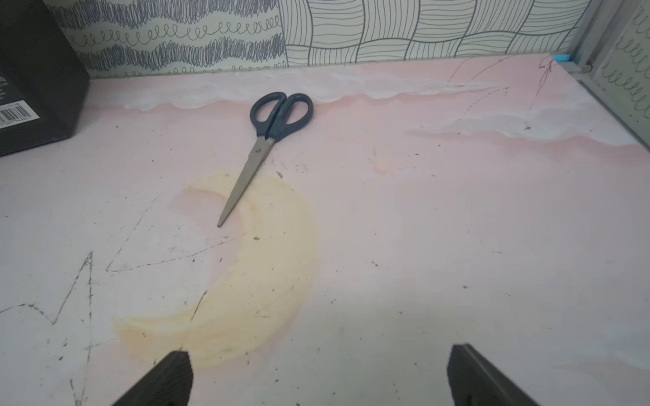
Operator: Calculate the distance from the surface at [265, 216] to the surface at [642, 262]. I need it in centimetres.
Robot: approx. 25.5 centimetres
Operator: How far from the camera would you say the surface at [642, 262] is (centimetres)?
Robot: approx. 18.5 centimetres
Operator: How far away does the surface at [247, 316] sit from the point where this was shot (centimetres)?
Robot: approx. 17.7 centimetres
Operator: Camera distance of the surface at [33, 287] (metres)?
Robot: approx. 0.197 metres
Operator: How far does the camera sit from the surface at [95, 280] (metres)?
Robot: approx. 0.198 metres
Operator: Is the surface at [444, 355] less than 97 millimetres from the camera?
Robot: no
